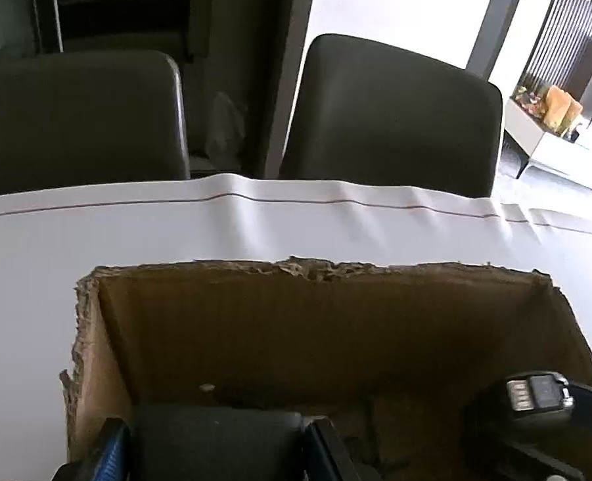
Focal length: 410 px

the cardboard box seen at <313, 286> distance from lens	16.2 centimeters
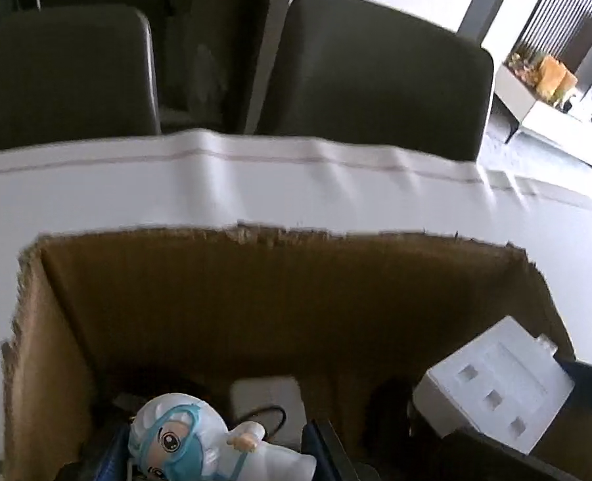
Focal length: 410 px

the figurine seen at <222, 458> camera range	8.7 centimeters
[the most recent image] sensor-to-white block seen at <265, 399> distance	22.3 centimeters
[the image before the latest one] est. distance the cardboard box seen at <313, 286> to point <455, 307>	8.3 centimeters
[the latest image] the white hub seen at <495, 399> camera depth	12.6 centimeters
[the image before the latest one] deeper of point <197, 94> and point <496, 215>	point <197, 94>
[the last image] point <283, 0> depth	104.7 centimeters
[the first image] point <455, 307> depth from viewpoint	19.4 centimeters
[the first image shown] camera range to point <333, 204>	43.6 centimeters
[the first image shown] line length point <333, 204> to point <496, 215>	25.0 centimeters
